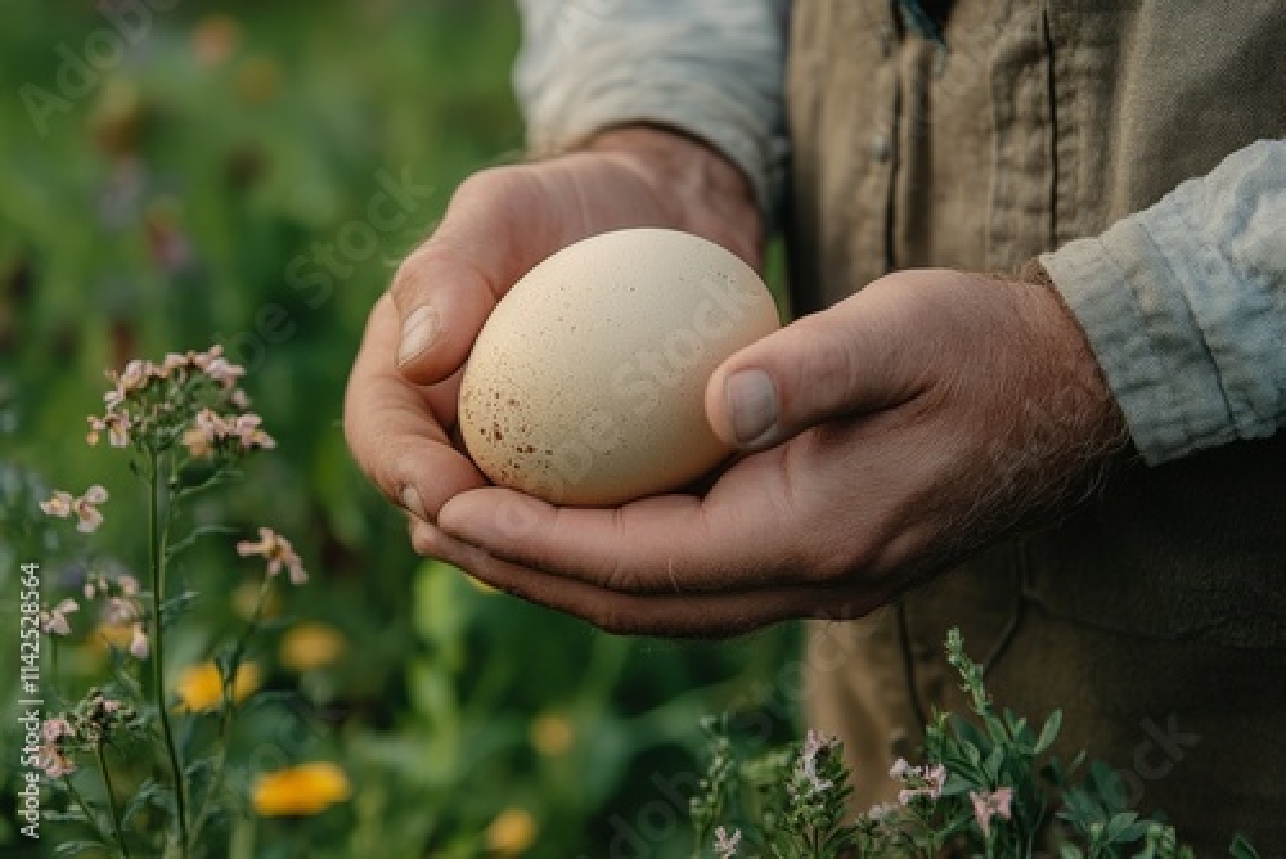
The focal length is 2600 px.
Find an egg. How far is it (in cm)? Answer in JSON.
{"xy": [610, 366], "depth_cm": 70.4}
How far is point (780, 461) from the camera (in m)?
0.68
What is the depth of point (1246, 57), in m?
0.68
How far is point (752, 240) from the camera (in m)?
0.85
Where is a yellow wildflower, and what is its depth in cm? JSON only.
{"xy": [299, 790], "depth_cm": 83.9}
